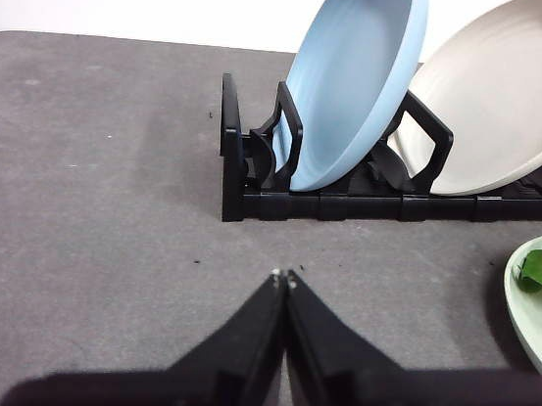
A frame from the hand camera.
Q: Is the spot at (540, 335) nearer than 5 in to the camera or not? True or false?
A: False.
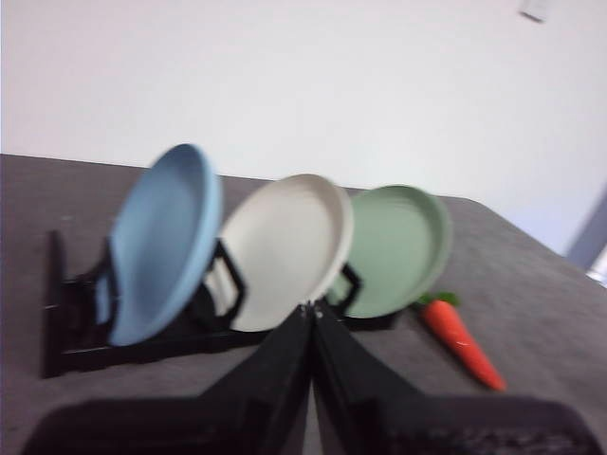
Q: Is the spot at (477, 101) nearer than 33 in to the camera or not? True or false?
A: False.
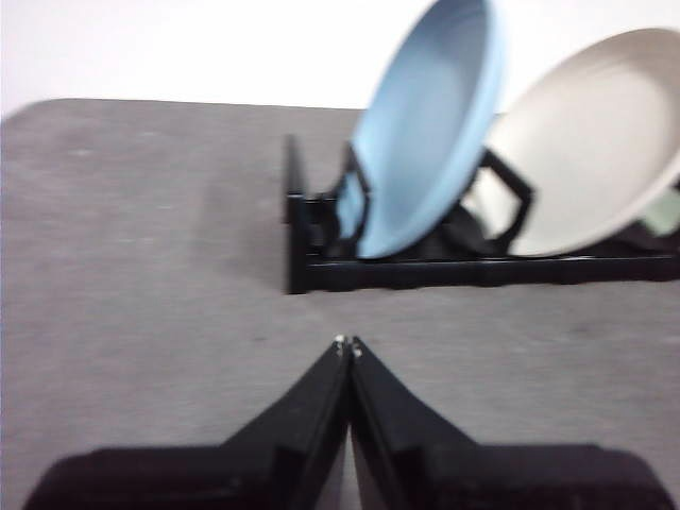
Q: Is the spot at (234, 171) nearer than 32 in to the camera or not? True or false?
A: True.
